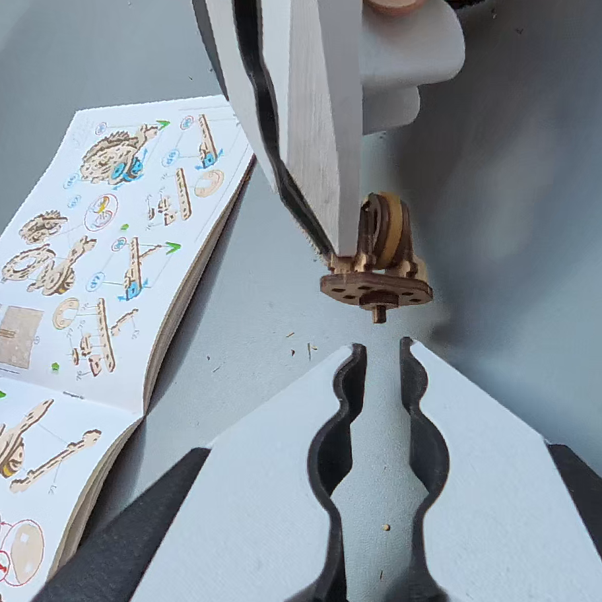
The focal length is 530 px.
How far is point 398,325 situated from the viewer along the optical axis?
17.1 cm

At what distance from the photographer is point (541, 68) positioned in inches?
7.57

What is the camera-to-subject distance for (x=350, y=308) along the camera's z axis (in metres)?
0.185

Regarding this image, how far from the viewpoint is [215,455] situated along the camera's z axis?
0.094 metres

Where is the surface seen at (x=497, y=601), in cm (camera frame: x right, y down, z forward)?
(2.5, 3.9, 5.9)

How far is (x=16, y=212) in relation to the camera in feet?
1.053

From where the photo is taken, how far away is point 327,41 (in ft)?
0.425

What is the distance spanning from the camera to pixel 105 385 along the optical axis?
221 millimetres

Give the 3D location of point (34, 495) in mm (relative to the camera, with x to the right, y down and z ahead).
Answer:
(-93, 72, 199)

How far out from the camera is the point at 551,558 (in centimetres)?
6.4
